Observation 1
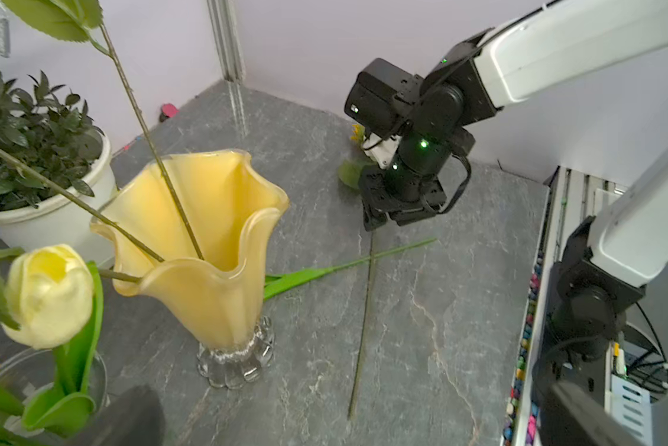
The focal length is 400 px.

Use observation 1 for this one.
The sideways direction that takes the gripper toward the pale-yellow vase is left.
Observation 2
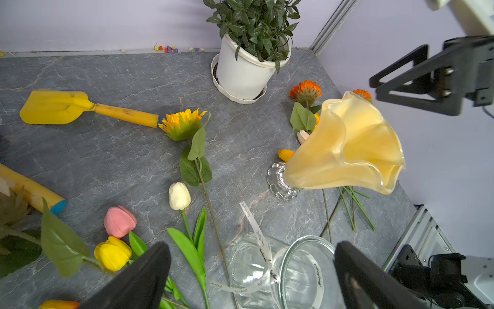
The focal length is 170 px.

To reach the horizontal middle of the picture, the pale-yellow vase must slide left.
